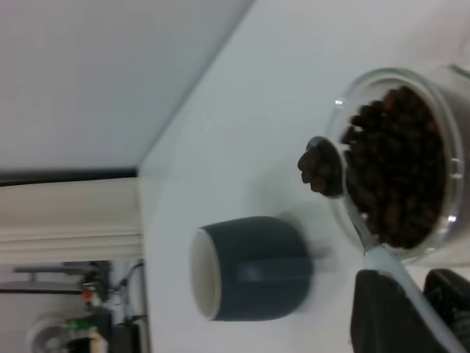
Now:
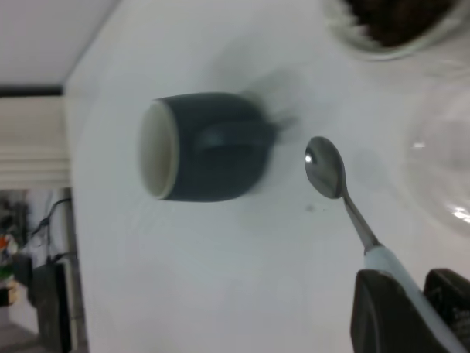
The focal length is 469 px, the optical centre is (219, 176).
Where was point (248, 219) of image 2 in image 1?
[293, 336]
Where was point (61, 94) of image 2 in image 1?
[136, 175]
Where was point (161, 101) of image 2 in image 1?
[204, 229]
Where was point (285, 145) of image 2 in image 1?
[324, 273]
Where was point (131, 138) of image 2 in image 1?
[193, 229]
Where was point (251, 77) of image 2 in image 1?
[293, 200]
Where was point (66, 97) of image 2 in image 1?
[140, 178]
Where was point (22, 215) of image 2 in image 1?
[105, 272]
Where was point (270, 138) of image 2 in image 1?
[305, 272]
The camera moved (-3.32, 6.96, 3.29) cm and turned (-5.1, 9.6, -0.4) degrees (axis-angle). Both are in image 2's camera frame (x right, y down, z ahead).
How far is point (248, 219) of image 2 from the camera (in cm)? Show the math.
In image 1: (293, 336)
Lens distortion: small
With the camera's turn undone = (293, 336) rotated by (5.1, -9.6, 0.4) degrees = (212, 289)
Disparity in y = 289 - 219 = 70 px
Pixels from centre = 289 - 176 = 113 px
Depth = (focal length × move down - pixels from centre × move ahead) / disparity = (469 × 6.96 - 113 × 3.29) / 70 = (3264.24 - 371.77) / 70 = 2892.47 / 70 = 41.3 cm
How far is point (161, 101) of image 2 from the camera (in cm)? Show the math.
In image 1: (204, 229)
Lens distortion: small
With the camera's turn undone = (204, 229) rotated by (5.1, -9.6, 0.4) degrees = (124, 187)
Disparity in y = 187 - 101 = 86 px
Pixels from centre = 187 - 176 = 11 px
Depth = (focal length × move down - pixels from centre × move ahead) / disparity = (469 × 6.96 - 11 × 3.29) / 86 = (3264.24 - 36.19) / 86 = 3228.05 / 86 = 37.5 cm
